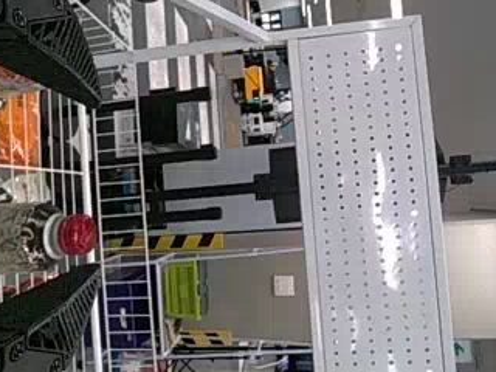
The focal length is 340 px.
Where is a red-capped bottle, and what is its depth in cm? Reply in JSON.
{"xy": [14, 237], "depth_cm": 28.8}
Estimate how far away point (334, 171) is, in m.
0.486
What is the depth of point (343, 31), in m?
0.487
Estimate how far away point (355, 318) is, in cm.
47.8
